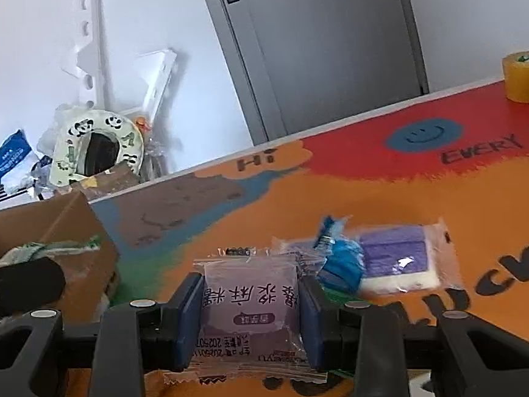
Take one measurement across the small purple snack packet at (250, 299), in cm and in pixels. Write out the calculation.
Real size ≈ 3.7 cm
Edges: (250, 375), (251, 253)
Size in the image = √((251 − 250)² + (375 − 253)²) = 122 px
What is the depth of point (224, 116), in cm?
204.0
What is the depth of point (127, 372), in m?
0.068
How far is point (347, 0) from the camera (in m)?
1.863
